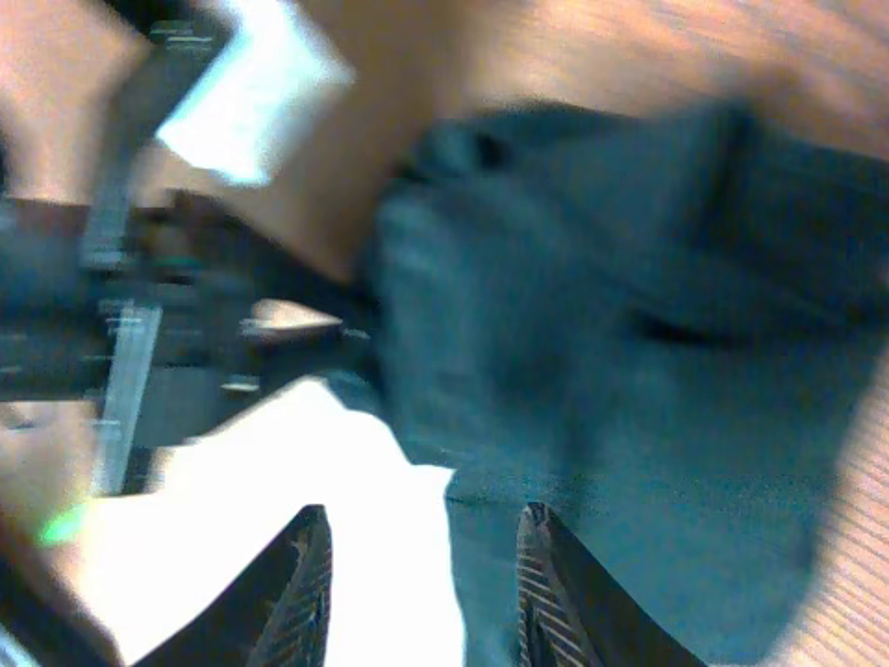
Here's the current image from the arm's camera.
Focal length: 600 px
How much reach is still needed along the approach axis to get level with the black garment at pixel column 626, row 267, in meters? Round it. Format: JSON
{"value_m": 0.11}
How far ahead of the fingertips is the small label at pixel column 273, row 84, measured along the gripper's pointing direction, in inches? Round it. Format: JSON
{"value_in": 3}
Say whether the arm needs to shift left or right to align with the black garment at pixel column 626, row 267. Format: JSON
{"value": "right"}
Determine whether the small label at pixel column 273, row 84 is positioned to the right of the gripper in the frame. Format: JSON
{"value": false}
